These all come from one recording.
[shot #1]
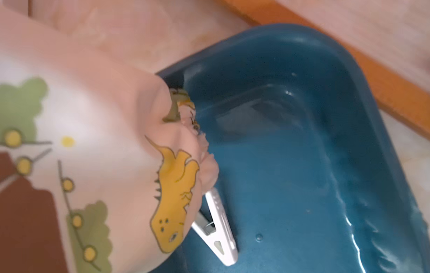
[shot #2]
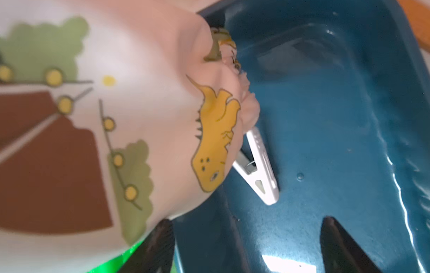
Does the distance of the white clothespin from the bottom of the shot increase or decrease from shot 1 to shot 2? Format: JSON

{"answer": "increase"}

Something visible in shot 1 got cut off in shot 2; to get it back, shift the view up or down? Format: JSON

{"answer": "up"}

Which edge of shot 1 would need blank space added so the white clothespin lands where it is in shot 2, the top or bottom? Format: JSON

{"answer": "bottom"}

